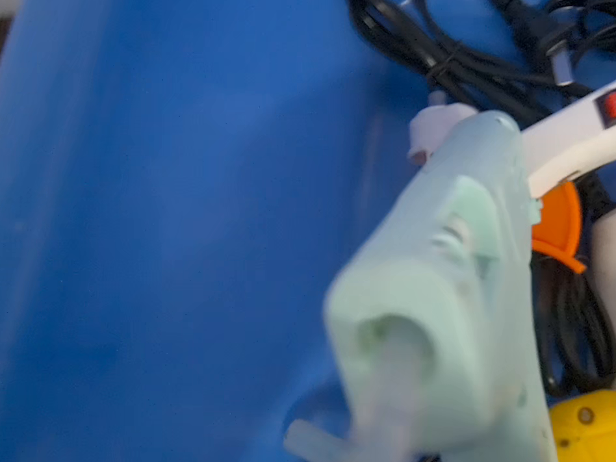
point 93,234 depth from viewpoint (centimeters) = 9.5
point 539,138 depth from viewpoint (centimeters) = 13.4
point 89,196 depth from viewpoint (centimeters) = 9.4
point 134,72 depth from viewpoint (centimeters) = 9.8
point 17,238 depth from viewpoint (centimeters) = 8.6
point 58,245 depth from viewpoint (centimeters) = 9.1
